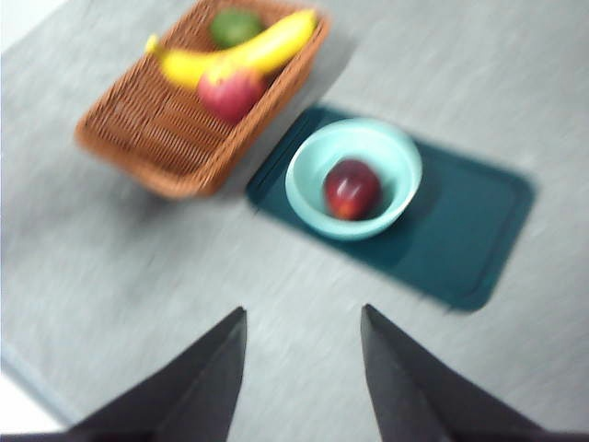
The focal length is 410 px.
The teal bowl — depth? ~0.405 m.
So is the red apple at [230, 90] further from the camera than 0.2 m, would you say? Yes.
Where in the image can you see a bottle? Not visible.
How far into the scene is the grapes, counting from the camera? Not found.
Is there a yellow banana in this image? Yes.
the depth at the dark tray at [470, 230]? ~0.398 m.
